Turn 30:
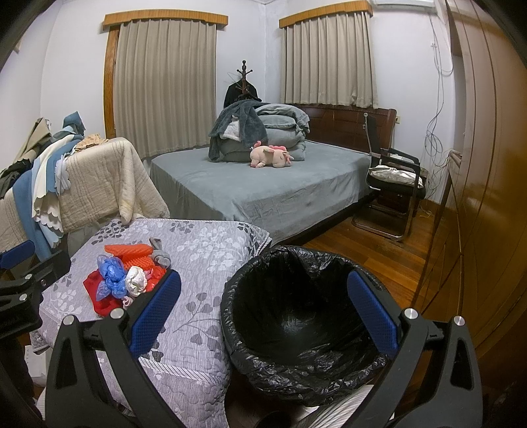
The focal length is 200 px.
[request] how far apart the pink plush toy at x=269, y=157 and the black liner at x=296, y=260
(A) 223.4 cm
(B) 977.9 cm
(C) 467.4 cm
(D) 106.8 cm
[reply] (D) 106.8 cm
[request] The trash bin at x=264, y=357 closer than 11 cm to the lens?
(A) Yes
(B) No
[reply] (B) No
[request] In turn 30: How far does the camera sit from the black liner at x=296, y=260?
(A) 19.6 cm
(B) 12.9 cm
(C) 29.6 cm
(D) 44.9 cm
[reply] (D) 44.9 cm
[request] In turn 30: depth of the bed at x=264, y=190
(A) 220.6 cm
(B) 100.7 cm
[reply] (B) 100.7 cm
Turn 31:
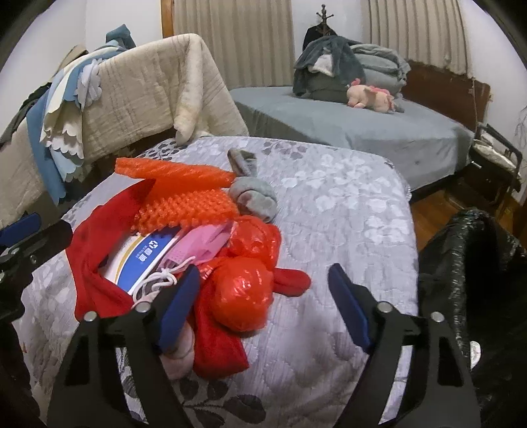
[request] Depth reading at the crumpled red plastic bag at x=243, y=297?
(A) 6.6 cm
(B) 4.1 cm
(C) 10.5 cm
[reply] (C) 10.5 cm
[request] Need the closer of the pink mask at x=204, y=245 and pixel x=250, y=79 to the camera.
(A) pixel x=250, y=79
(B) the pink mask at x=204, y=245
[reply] (B) the pink mask at x=204, y=245
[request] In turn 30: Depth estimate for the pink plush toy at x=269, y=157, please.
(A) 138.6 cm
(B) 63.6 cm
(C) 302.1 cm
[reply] (A) 138.6 cm
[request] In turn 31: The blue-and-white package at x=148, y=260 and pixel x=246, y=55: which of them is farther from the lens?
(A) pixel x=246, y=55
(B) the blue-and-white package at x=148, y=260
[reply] (A) pixel x=246, y=55
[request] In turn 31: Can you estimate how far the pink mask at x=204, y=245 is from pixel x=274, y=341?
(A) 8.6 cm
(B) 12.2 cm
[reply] (A) 8.6 cm
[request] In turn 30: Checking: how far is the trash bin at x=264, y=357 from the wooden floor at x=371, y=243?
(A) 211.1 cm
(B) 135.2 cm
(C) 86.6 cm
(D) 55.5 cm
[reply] (B) 135.2 cm
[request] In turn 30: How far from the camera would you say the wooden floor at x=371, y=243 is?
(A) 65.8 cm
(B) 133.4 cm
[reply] (B) 133.4 cm
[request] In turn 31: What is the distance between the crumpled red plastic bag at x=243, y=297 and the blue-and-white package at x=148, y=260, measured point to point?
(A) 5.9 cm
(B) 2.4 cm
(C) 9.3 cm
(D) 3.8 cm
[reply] (C) 9.3 cm
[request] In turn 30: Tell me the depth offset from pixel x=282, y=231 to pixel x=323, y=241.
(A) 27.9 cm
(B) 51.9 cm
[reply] (A) 27.9 cm
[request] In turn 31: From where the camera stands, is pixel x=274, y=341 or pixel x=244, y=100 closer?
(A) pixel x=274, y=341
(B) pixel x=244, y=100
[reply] (A) pixel x=274, y=341
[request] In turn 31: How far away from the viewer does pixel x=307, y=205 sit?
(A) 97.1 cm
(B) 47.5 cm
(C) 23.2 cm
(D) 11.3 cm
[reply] (C) 23.2 cm
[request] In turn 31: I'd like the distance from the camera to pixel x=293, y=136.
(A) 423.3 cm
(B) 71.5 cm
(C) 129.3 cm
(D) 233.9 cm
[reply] (B) 71.5 cm
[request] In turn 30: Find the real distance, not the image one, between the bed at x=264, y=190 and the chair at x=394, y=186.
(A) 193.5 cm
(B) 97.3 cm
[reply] (B) 97.3 cm
